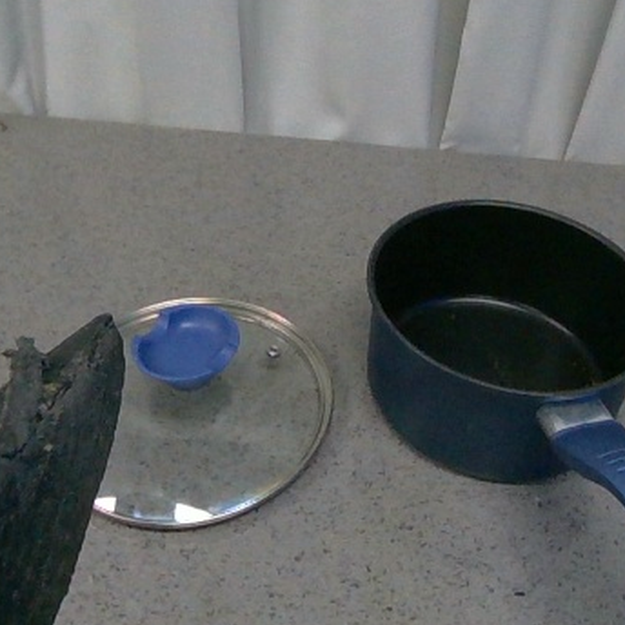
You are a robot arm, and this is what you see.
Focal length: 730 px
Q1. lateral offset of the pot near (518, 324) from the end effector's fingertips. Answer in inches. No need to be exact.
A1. It comes to 4 inches to the right.

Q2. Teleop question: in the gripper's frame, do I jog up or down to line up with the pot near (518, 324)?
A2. Move the gripper down.

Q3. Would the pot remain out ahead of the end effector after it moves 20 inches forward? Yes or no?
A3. No.

